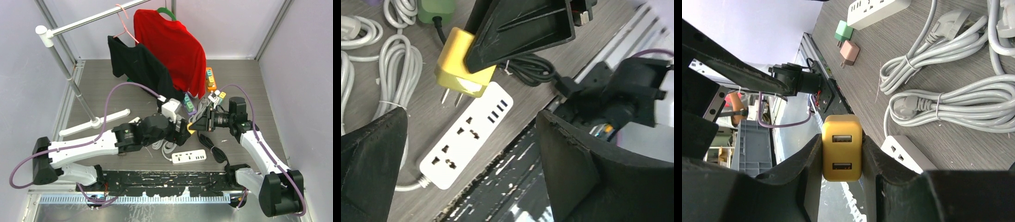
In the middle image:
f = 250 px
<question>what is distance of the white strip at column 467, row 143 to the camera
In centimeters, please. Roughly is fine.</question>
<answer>34</answer>
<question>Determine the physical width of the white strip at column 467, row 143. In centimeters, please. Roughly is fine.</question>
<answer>5</answer>
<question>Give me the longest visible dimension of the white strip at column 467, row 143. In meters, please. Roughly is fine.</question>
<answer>0.16</answer>
